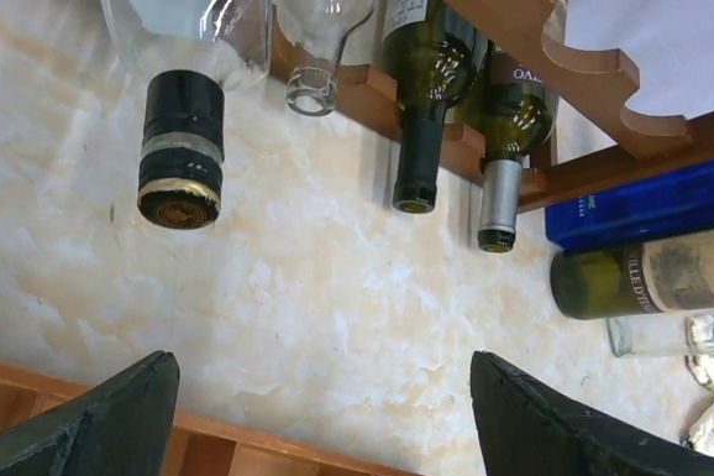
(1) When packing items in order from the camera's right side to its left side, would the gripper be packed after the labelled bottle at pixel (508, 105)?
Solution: yes
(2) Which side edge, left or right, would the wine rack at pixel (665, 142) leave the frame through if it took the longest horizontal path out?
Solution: left
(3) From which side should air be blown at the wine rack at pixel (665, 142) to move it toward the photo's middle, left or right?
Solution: right
